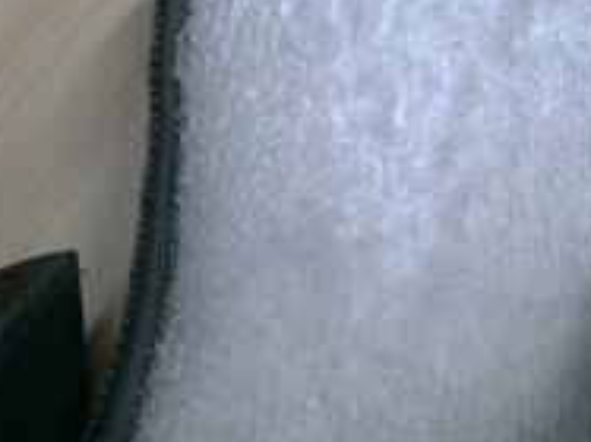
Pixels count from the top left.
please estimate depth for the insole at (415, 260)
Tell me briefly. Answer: In this image, the depth of the insole at (415, 260) is roughly 93 mm.
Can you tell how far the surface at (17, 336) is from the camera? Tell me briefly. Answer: The surface at (17, 336) is at a depth of 70 mm.
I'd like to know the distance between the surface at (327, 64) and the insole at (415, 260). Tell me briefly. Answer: The Euclidean distance from the surface at (327, 64) to the insole at (415, 260) measures 32 mm.
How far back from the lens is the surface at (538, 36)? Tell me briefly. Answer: Seen from the camera, the surface at (538, 36) lies at a depth of 112 mm.
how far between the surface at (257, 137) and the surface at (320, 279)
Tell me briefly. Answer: The distance separating the surface at (257, 137) and the surface at (320, 279) is roughly 22 mm.
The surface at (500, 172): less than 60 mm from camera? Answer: No.
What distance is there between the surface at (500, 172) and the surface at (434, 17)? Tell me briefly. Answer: Straight-line distance, the surface at (500, 172) to the surface at (434, 17): 28 mm.
